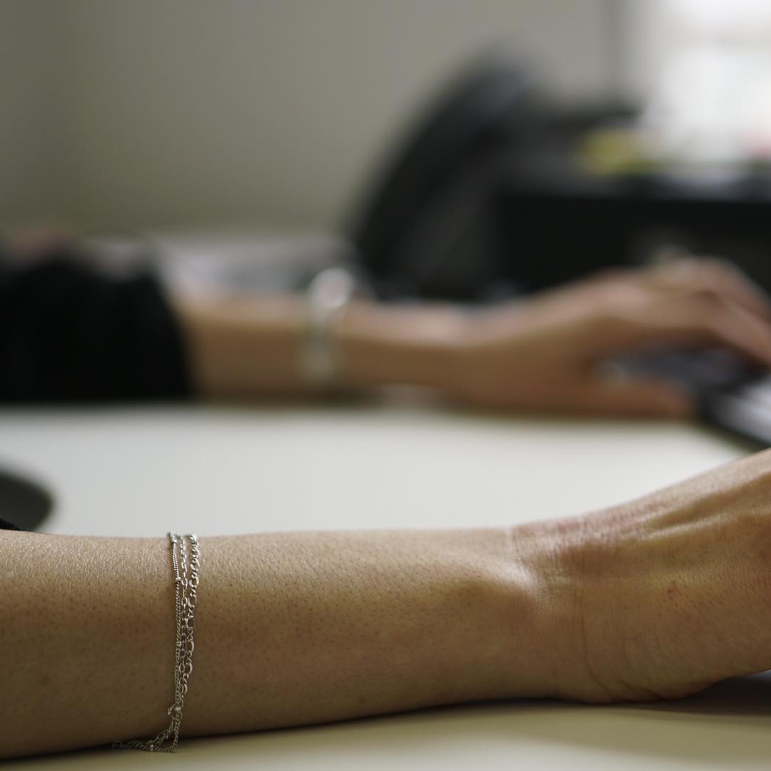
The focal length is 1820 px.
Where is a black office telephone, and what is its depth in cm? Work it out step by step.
Location: (445, 184)
Endpoints: (391, 297), (512, 52)
Apparent span = sqrt((512 - 391)**2 + (297 - 52)**2) = 273 px
Real span ~ 15.1 cm
Distance from the camera = focal length * real span / apparent span = 1820 * 15.1 / 273 = 100.7 cm
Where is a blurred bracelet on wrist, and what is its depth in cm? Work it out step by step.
Location: (325, 325)
Endpoints: (315, 388), (333, 268)
Apparent span = sqrt((333 - 315)**2 + (388 - 268)**2) = 121 px
Real span ~ 5.2 cm
Distance from the camera = focal length * real span / apparent span = 1820 * 5.2 / 121 = 78.2 cm
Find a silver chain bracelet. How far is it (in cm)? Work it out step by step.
Location: (185, 637)
Endpoints: (163, 749), (193, 535)
Apparent span = sqrt((193 - 163)**2 + (749 - 535)**2) = 216 px
Real span ~ 5.9 cm
Distance from the camera = focal length * real span / apparent span = 1820 * 5.9 / 216 = 49.7 cm
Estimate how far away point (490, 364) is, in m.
0.747
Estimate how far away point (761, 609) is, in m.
0.496
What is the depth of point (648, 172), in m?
0.911
